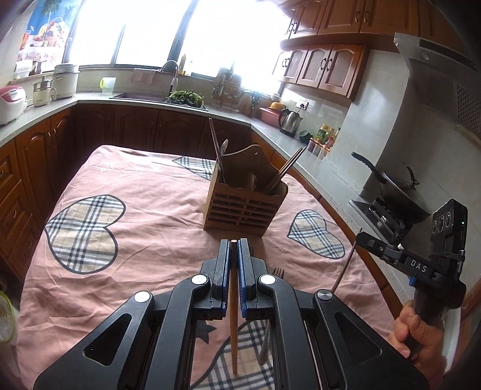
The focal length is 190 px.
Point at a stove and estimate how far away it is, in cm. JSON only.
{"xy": [384, 218], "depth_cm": 60.7}
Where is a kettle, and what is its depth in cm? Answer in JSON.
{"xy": [289, 119], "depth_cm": 146.2}
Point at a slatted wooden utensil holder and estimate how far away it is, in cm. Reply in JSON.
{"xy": [234, 207], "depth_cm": 36.4}
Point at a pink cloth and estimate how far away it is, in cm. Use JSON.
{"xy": [164, 245], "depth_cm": 31.2}
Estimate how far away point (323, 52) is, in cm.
93.2
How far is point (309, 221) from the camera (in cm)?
52.8
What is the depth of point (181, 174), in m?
0.534
